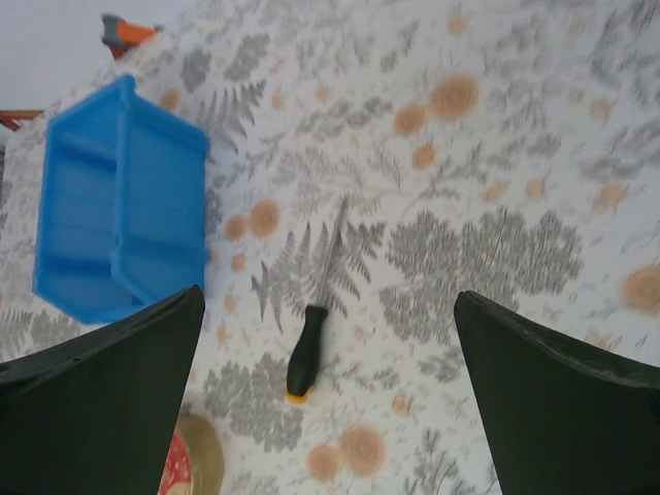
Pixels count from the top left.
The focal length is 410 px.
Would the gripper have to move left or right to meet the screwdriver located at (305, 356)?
left
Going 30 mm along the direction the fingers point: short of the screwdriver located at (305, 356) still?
yes
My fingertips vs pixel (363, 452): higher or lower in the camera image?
higher
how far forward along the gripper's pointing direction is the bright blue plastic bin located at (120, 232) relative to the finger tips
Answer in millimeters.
roughly 161 mm
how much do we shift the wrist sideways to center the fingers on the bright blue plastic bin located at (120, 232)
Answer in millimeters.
190 mm to the left
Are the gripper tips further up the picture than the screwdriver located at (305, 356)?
yes
